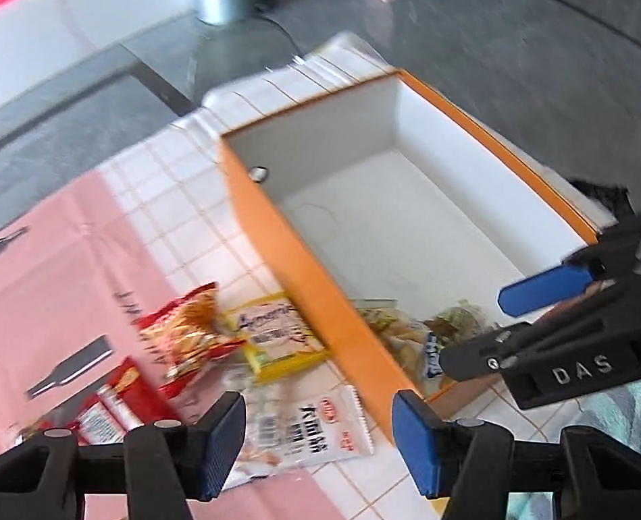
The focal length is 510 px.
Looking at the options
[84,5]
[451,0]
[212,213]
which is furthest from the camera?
[451,0]

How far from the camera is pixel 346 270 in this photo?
0.485 meters

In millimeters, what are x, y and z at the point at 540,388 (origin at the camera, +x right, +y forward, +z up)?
(79, 163, -45)

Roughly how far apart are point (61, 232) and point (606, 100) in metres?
1.503

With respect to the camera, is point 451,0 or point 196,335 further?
point 451,0

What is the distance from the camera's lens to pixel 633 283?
0.502 feet

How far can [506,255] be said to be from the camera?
1.615 feet

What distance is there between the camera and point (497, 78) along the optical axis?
136.8 centimetres

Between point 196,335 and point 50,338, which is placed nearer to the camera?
point 196,335

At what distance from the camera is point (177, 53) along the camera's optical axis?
1520 mm

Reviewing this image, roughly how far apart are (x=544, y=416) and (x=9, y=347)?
51.6cm

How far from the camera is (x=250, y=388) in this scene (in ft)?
1.293

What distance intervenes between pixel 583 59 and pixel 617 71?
134mm

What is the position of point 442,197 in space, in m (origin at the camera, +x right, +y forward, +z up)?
(0.134, 0.537, 0.069)

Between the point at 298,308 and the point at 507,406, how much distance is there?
0.205 metres

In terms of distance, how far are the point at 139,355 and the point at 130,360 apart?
12 mm

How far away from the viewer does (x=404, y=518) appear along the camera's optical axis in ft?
1.139

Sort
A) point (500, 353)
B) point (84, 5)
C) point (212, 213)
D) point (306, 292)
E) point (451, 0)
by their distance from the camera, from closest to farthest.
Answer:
point (500, 353), point (306, 292), point (212, 213), point (84, 5), point (451, 0)

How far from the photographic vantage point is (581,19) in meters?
1.666

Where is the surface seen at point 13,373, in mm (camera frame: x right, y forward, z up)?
(-303, 421, -109)

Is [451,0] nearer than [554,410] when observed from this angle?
No

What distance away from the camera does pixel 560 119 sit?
4.116 ft

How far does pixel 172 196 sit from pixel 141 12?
4.603ft
